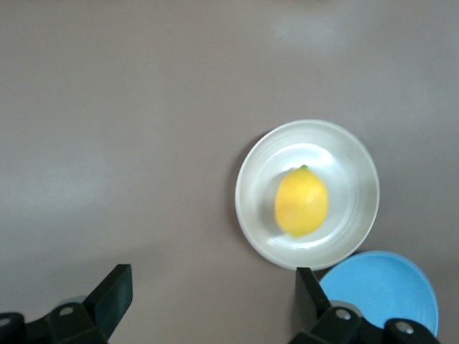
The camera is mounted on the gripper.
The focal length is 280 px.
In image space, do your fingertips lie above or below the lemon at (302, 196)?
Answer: below
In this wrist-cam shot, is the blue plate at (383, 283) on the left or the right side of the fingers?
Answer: right
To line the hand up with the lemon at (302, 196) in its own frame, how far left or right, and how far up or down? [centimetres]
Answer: right 9.3 cm; up 2.3 cm
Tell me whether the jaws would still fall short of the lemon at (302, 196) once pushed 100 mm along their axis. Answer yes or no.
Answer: yes
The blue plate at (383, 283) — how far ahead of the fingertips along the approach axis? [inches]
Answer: 8.8 in
